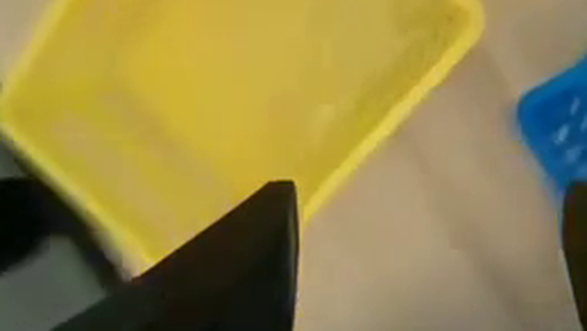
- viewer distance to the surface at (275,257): 88 mm.
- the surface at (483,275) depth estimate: 302 mm.
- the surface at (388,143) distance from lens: 295 mm.
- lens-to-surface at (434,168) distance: 292 mm.
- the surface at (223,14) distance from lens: 298 mm.
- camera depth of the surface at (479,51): 268 mm.
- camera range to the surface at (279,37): 292 mm.
